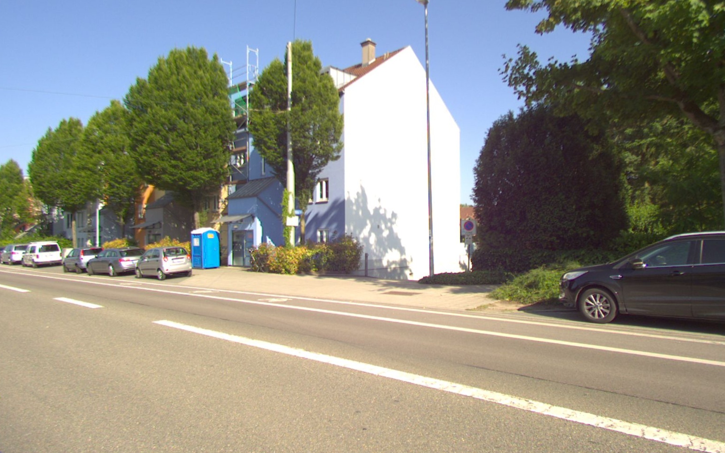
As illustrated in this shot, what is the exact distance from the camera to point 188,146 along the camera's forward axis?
2726 centimetres

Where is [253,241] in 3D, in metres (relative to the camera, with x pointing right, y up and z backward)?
(-5.98, -0.81, -25.85)

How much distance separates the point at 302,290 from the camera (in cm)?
1652

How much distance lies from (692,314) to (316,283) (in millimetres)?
13311

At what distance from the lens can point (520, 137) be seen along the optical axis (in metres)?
16.3

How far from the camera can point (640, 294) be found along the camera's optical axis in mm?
8372

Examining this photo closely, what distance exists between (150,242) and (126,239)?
1.79m

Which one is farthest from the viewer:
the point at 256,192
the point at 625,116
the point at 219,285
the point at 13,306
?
the point at 256,192

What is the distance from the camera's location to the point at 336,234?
24.3 metres

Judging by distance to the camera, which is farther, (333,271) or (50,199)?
(50,199)

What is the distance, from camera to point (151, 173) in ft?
91.6

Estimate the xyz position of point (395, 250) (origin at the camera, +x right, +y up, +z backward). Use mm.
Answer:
(1987, -1369, -27832)

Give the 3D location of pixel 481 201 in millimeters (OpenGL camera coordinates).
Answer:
(4290, 895, -16856)

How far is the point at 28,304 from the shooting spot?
11932 millimetres

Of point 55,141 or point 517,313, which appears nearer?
point 517,313

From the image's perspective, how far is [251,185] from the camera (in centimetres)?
2829

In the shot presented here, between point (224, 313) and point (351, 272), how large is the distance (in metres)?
14.6

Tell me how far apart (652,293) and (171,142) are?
2550 cm

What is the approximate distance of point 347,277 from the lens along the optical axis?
22658 mm

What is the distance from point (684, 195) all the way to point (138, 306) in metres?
14.9

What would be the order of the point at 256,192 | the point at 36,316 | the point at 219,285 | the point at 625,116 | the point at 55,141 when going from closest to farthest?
the point at 36,316
the point at 625,116
the point at 219,285
the point at 256,192
the point at 55,141

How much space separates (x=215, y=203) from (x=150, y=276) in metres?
11.7
